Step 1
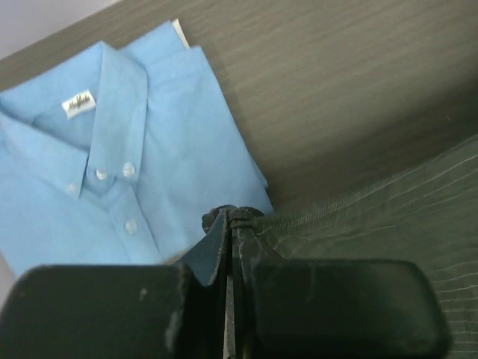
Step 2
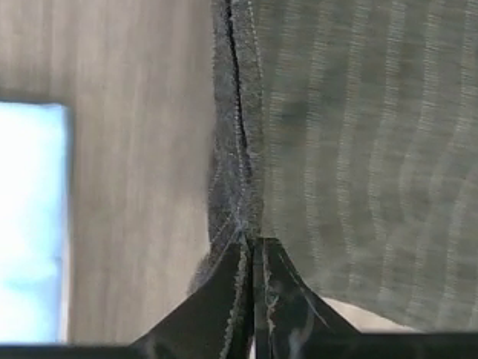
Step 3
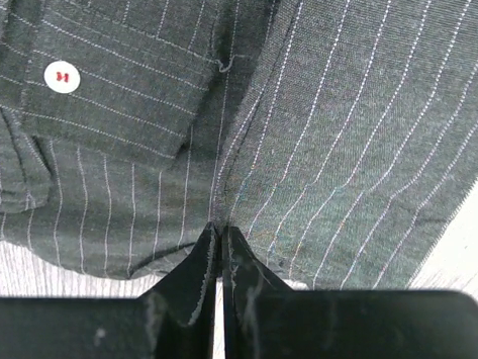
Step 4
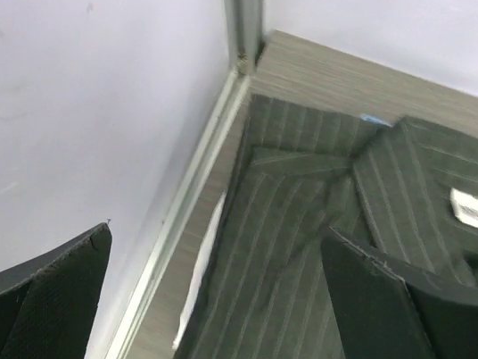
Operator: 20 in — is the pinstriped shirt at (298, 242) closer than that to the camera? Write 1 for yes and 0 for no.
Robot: 1
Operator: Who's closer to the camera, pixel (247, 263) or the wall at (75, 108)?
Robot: The wall at (75, 108) is nearer.
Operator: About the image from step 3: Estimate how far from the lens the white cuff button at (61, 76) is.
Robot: Looks like 5.7 in.
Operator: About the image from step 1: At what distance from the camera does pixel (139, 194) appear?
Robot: Around 11.7 in.
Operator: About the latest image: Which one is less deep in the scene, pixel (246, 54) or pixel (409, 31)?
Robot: Pixel (409, 31).
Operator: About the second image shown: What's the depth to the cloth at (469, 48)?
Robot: Roughly 7.4 in from the viewpoint.
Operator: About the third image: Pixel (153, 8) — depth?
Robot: Approximately 5.2 in.
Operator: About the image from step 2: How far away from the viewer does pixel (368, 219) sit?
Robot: I'd estimate 8.6 in.
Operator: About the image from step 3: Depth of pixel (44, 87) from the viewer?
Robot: I'd estimate 5.8 in.
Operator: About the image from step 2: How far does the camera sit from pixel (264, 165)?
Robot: 8.4 in from the camera.
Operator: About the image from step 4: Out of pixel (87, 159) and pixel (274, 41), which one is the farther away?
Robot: pixel (274, 41)
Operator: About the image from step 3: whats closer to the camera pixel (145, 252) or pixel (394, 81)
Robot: Should be pixel (394, 81).
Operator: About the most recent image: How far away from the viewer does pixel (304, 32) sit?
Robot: It's 13.5 in away.
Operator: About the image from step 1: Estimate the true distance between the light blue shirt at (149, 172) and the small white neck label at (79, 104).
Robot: My estimate is 4.0 in.
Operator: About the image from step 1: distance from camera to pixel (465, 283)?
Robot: Around 11.0 in.
